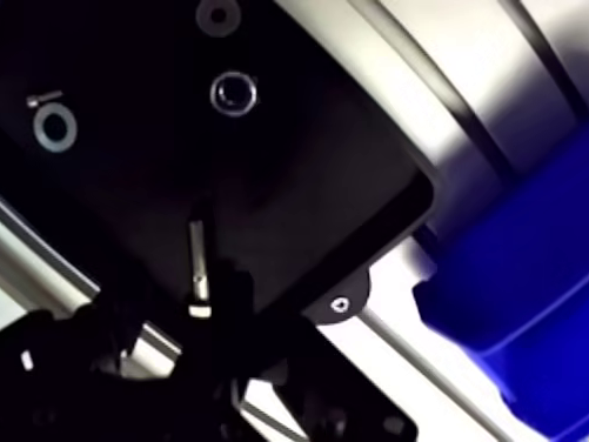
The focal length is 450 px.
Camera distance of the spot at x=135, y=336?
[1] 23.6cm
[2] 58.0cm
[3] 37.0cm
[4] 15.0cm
[4]
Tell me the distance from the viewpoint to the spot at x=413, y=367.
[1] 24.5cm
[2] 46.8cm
[1]
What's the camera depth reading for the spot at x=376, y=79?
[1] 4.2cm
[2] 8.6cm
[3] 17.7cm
[3]
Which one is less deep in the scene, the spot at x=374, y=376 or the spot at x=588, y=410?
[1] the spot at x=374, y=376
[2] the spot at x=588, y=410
[2]
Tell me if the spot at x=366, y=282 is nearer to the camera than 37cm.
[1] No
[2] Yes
[2]
